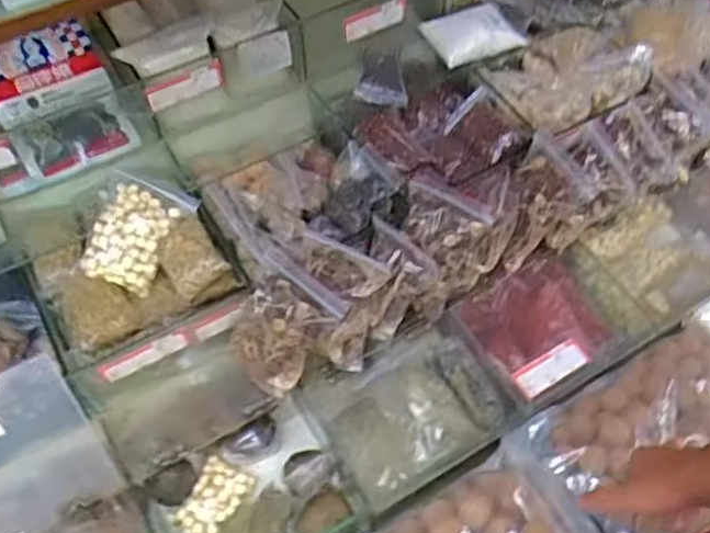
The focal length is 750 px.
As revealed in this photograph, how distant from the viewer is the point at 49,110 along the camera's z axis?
34.83 inches

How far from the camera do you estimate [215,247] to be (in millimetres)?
873

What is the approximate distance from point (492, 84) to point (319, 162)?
0.26 meters

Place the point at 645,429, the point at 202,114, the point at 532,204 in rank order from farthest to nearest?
the point at 202,114, the point at 532,204, the point at 645,429

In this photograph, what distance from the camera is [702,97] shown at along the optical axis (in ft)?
3.07

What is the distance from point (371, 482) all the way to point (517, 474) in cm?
16.5

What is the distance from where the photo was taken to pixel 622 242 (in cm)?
101.7

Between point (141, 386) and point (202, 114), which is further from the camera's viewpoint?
point (202, 114)

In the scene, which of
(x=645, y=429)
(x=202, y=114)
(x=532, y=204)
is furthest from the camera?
(x=202, y=114)

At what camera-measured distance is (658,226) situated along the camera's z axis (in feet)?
3.61

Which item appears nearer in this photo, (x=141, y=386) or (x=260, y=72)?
(x=141, y=386)

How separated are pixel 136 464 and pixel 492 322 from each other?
0.47 metres

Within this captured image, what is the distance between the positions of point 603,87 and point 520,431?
18.47 inches

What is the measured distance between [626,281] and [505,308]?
0.17 metres

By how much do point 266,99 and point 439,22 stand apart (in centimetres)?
25.4

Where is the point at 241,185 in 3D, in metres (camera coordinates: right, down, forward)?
(-0.141, -0.102, 0.960)

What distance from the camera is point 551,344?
90.8cm

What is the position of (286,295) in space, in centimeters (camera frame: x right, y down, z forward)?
(-7.1, 3.1, 80.6)

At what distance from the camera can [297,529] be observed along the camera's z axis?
842mm

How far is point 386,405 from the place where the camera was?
2.870 ft

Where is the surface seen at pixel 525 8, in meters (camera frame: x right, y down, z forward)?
(0.234, -0.356, 1.011)

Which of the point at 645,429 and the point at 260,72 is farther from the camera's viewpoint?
the point at 260,72

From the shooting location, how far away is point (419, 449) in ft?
2.72
